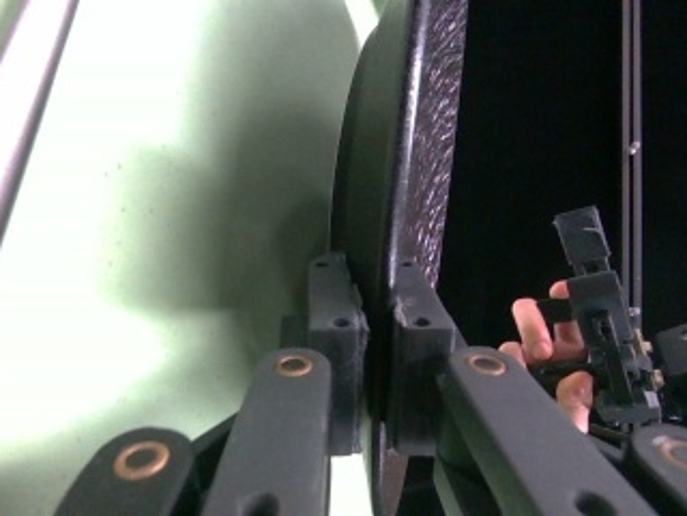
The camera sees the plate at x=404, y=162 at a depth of 8.9 cm.
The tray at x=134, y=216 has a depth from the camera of 8.0 cm.
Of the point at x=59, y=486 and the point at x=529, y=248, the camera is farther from the point at x=529, y=248.
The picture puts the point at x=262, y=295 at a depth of 13.3 cm.
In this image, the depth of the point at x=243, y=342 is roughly 12.3 cm.
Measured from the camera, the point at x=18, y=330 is 6.0 cm away.
